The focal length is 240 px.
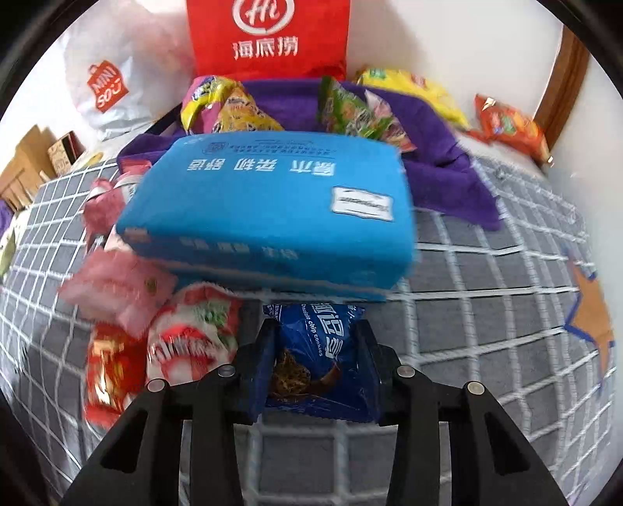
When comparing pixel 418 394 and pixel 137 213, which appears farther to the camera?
pixel 137 213

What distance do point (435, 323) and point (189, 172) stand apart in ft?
0.543

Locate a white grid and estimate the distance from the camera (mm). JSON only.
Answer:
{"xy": [487, 273], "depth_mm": 149}

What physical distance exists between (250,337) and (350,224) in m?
0.081

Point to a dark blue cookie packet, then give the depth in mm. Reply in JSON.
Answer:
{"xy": [319, 339], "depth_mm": 103}

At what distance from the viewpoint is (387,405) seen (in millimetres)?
65

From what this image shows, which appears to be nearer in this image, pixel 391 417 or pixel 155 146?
pixel 391 417

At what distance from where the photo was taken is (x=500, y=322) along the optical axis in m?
0.129

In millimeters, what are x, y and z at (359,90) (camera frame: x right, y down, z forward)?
(59, -235, 258)

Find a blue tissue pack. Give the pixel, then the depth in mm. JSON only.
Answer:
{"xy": [273, 210], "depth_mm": 98}

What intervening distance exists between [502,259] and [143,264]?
261 millimetres

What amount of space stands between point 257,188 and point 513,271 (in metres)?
0.198

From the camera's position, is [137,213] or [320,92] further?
[320,92]

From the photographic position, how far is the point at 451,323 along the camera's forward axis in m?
0.130

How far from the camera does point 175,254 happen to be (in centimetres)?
11.1

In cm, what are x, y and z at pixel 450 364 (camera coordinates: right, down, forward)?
(8.0, 5.9, 11.8)

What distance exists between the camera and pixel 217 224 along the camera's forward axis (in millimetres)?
96

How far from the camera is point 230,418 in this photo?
6.2cm

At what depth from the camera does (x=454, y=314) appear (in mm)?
133

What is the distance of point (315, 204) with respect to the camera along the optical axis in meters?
0.099
